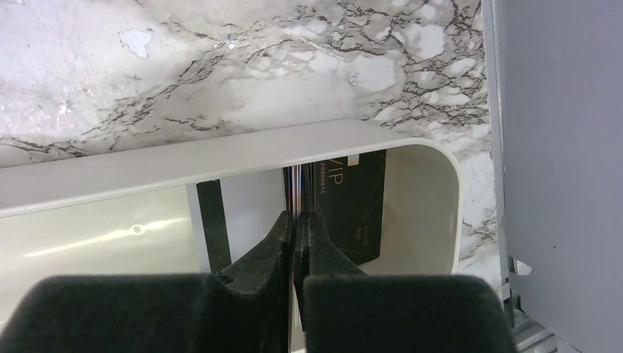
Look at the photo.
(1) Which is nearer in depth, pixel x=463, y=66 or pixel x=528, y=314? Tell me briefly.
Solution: Pretty sure it's pixel x=463, y=66.
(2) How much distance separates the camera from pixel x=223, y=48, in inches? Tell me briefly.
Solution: The camera is 7.0 inches from pixel x=223, y=48.
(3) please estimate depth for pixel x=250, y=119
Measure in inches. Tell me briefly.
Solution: The camera is 7.6 inches from pixel x=250, y=119.
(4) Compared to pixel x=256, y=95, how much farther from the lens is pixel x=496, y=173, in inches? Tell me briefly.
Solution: Just about 3.6 inches.
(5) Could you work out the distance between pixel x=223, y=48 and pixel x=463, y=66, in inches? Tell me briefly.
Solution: They're about 6.4 inches apart.
